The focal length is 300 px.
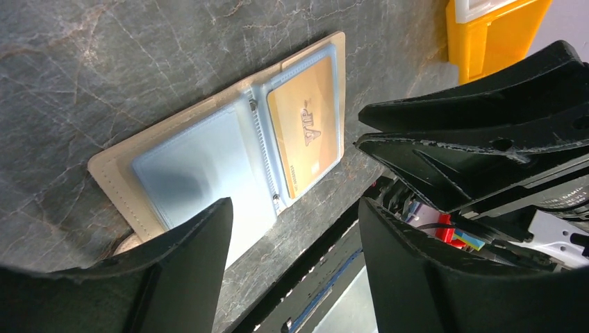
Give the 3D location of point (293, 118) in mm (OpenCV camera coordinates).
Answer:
(-4, -30, 181)

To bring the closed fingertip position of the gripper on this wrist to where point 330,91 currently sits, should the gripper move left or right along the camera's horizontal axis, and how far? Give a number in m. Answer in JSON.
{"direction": "right", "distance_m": 0.022}

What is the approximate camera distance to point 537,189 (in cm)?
17.1

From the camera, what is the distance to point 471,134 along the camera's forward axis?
0.169 m

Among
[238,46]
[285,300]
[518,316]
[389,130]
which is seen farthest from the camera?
[285,300]

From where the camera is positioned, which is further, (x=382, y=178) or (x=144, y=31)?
(x=382, y=178)

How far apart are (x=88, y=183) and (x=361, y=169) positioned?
24.1 cm

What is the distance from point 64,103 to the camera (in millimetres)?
100

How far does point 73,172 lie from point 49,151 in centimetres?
1.1

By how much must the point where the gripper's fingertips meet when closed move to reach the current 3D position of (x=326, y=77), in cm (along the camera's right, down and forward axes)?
(1.9, -7.5, 3.9)

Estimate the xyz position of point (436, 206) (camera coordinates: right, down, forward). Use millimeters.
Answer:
(92, 26, 202)

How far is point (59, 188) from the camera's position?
0.354 feet

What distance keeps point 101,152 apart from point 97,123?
0.45 inches

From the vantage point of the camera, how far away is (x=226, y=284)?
0.205 metres

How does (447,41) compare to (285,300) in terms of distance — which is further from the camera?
(447,41)

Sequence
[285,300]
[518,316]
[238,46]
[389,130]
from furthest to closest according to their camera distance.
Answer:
[285,300] > [389,130] > [238,46] > [518,316]

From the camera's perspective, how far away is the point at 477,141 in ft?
0.542

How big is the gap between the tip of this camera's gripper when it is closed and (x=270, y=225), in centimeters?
6.2

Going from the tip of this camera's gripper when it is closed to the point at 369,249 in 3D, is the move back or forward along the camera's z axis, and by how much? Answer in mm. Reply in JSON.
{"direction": "back", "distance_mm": 22}

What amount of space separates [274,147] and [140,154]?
0.076 m

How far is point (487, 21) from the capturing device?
28.8cm

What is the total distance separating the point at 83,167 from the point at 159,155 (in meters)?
0.027

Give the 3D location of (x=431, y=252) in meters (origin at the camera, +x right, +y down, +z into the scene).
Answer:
(0.036, 0.023, 0.081)

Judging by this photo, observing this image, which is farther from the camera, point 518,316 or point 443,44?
point 443,44

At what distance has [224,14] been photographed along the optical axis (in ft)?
0.434

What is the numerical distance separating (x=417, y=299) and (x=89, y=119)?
0.399 ft

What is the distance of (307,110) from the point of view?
0.188 m
